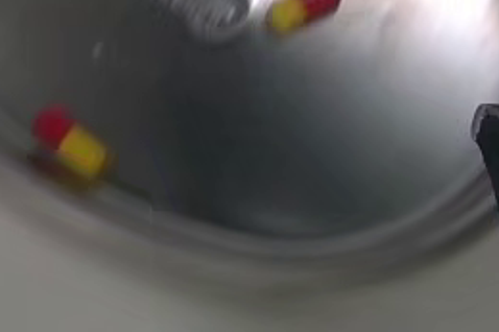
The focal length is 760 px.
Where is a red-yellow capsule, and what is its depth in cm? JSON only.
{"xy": [79, 152], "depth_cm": 17.6}
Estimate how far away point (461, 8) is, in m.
0.17
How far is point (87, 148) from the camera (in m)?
0.18
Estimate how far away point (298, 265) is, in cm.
15.8
